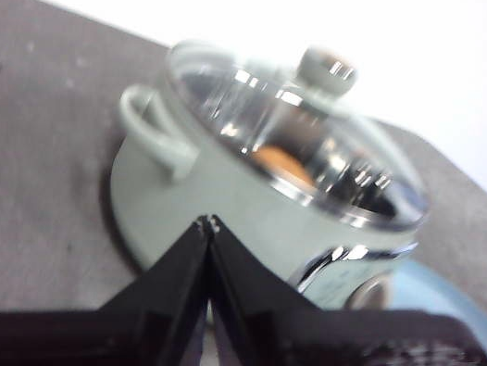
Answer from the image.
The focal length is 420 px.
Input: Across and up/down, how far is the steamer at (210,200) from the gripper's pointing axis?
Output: 0.002 metres right; 0.052 metres down
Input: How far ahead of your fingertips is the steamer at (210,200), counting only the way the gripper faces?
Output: 0.116 metres
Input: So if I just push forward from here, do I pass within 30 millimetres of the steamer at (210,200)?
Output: Nope
